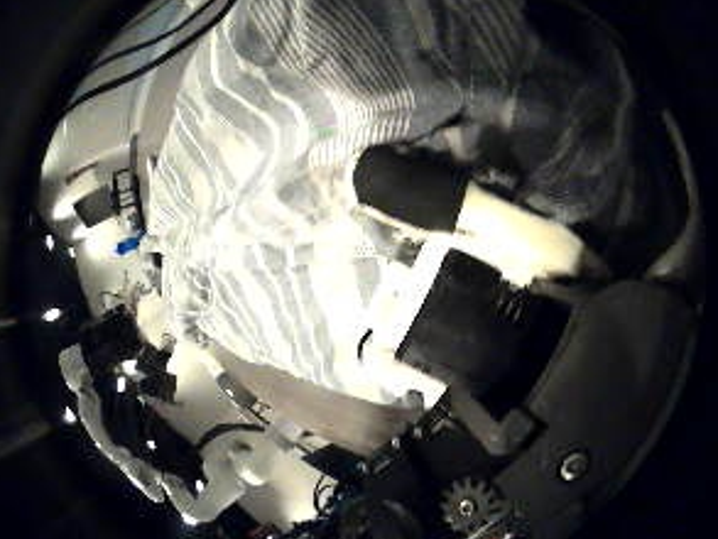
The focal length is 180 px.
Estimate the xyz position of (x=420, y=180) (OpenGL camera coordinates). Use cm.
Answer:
(1.5, 2.2, -4.2)

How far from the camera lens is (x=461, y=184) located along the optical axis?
39 millimetres

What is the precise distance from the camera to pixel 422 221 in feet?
0.15

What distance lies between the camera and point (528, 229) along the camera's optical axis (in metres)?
0.03

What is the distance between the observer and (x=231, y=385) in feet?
4.26

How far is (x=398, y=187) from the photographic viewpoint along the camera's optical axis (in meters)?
0.04

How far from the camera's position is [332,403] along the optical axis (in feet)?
0.52

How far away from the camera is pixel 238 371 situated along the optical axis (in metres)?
0.35

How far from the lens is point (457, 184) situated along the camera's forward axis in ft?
0.13

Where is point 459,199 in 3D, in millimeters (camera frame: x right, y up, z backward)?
(24, 17, -39)
